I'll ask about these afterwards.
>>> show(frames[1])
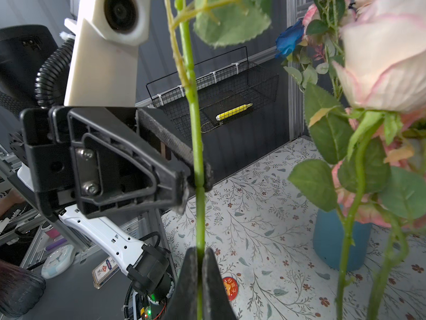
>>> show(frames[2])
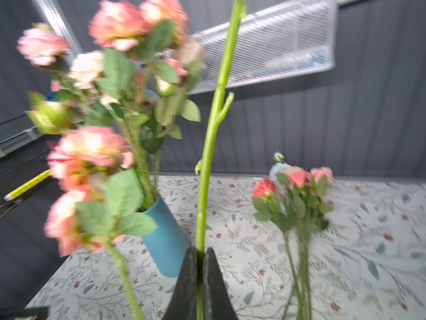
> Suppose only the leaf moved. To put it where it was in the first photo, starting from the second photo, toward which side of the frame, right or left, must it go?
right
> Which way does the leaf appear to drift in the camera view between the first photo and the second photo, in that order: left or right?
left
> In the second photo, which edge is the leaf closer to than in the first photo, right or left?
left
